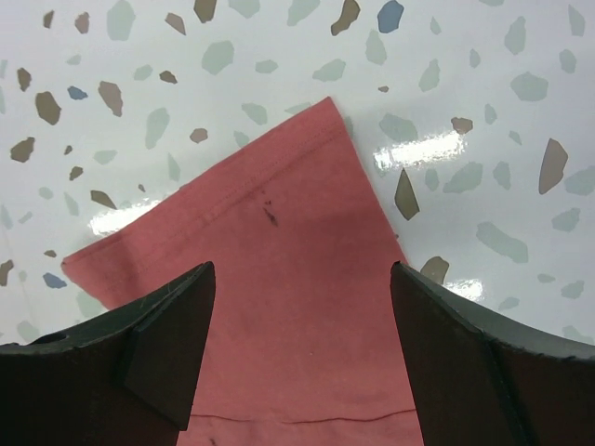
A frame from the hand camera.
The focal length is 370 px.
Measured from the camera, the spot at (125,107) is 0.204 m away.
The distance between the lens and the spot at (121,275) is 0.221 m.
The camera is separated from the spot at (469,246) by 0.196 m.
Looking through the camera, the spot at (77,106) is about 0.207 m away.
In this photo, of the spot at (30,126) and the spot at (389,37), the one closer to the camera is the spot at (389,37).
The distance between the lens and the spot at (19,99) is 0.210 m.
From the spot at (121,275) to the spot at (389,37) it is 0.202 m.
